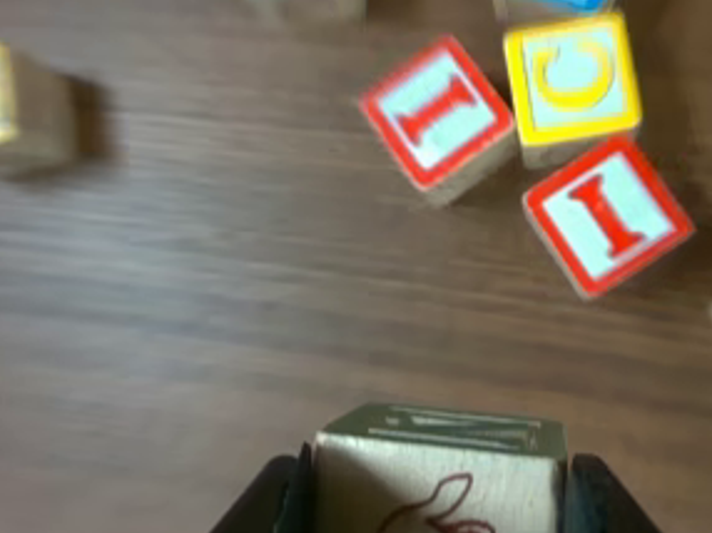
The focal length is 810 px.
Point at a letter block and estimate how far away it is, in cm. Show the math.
Location: (434, 110)
Endpoints: (394, 158), (490, 87)
Apparent span = √((490 − 394)² + (158 − 87)²) = 119 px
Physical span ≈ 3.0 cm
Depth = focal length × physical span / apparent span = 810 × 3.0 / 119 = 20.4 cm
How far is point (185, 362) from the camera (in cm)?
23.4
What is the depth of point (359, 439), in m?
0.091
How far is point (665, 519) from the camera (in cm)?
21.0
